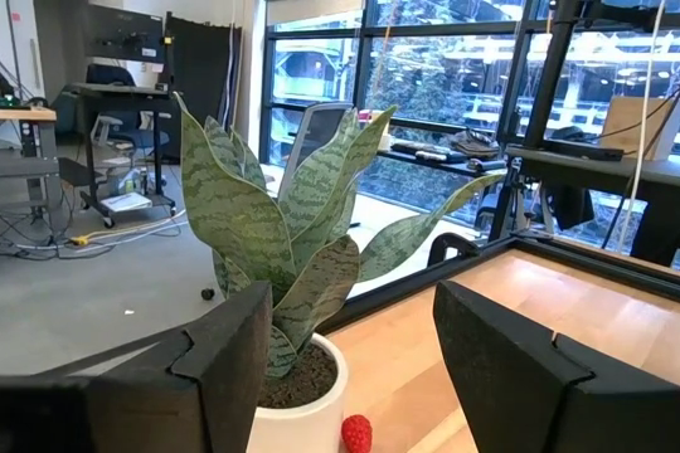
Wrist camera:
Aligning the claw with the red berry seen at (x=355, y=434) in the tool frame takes 0.019 m to the right and 0.193 m down.
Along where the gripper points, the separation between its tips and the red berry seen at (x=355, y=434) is 0.137 m.
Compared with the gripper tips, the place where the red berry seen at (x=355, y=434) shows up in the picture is lower.
